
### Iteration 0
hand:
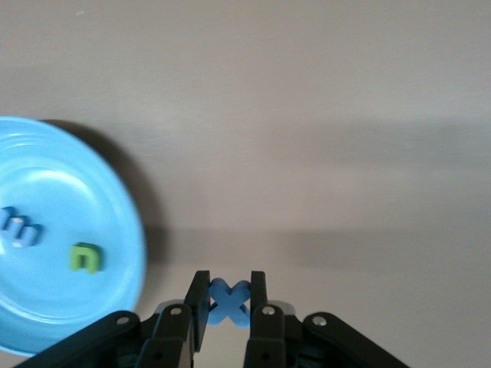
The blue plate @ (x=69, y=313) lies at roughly 0.260m from the camera.
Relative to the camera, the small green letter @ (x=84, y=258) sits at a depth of 0.249m.

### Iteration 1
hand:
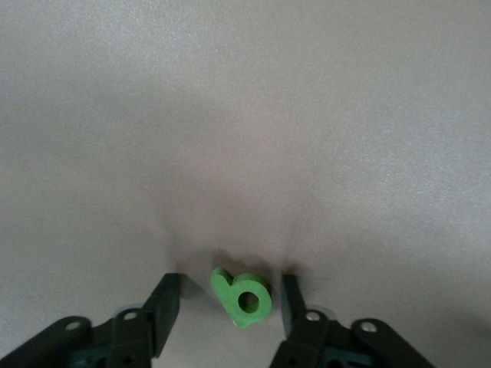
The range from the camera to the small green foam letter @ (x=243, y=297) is 0.154m.
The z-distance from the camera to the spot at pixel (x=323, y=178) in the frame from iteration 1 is 0.145m.

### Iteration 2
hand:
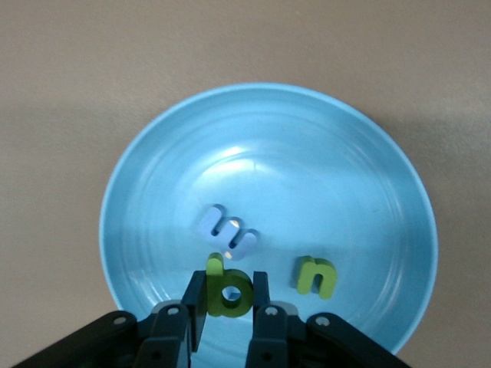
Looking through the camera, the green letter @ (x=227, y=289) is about 0.164m away.
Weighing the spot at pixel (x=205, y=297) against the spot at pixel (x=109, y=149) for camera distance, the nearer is the spot at pixel (x=205, y=297).

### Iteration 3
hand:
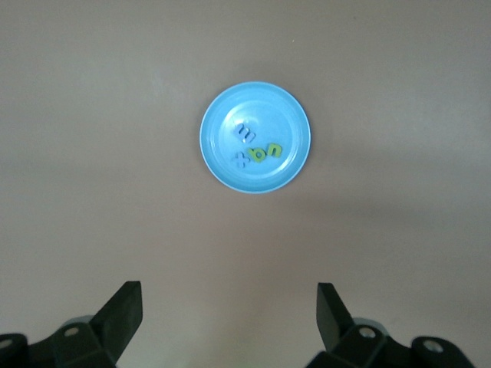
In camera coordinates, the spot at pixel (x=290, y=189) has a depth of 0.580m.
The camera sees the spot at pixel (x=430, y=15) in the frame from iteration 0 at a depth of 0.201m.
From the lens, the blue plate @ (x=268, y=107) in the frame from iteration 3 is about 0.543m away.
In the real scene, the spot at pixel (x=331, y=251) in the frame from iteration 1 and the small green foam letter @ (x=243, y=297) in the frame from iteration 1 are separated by 0.051m, point to point.
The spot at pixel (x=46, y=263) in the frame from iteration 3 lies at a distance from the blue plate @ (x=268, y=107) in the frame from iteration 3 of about 0.577m.
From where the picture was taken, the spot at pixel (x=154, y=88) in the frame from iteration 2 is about 0.192m away.
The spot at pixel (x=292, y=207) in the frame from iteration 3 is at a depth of 0.588m.
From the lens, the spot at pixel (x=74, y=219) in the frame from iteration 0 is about 0.248m away.
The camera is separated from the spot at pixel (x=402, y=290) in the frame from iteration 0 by 0.236m.
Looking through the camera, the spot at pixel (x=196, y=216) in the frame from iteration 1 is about 0.150m away.
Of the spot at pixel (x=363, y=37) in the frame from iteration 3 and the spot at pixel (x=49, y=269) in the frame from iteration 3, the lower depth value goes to the spot at pixel (x=363, y=37) in the frame from iteration 3.
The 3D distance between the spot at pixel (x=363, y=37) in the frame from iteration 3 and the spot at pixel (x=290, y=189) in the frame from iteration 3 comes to 0.298m.
